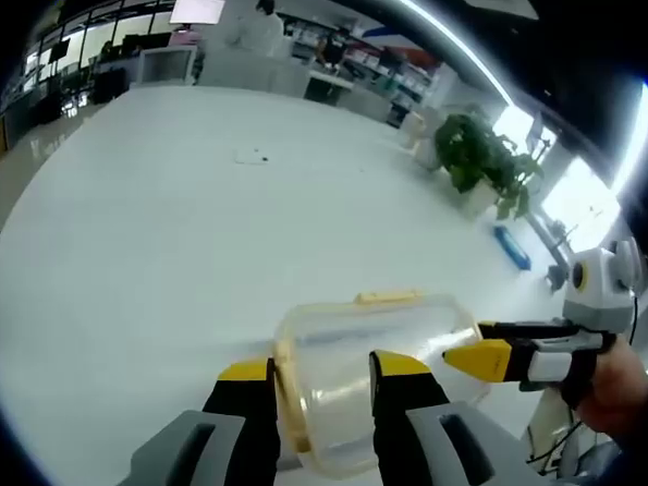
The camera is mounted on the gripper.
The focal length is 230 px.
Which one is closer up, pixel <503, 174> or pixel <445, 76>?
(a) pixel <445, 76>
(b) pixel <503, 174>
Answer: b
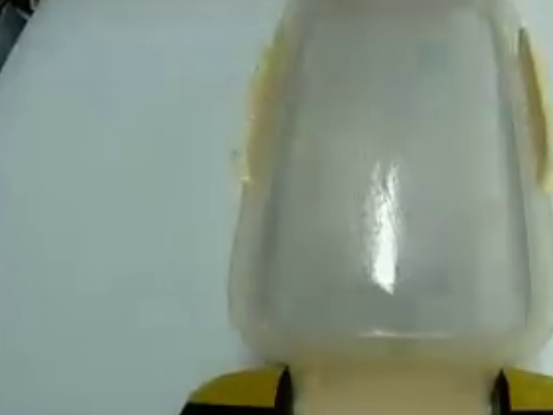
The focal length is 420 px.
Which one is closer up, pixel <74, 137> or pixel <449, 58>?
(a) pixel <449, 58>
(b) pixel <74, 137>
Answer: a
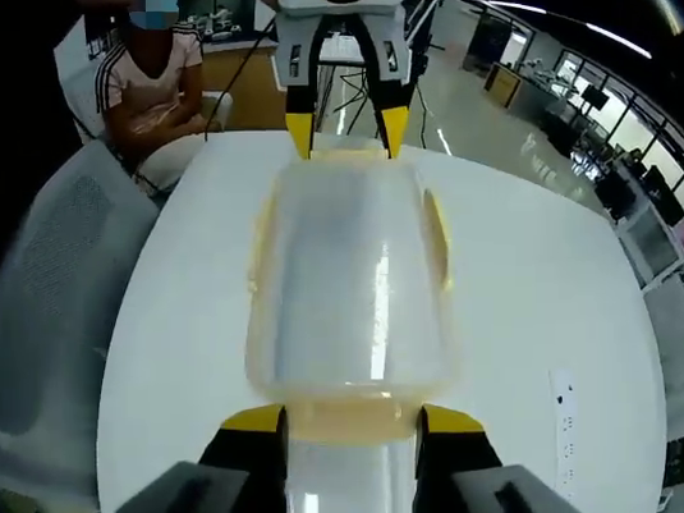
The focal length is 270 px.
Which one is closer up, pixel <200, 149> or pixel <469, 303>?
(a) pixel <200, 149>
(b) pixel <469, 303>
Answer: b
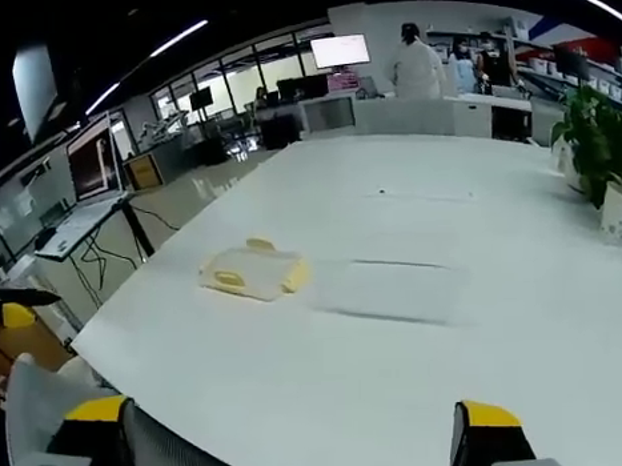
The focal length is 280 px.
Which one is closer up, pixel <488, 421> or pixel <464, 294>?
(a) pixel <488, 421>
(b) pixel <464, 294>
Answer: a
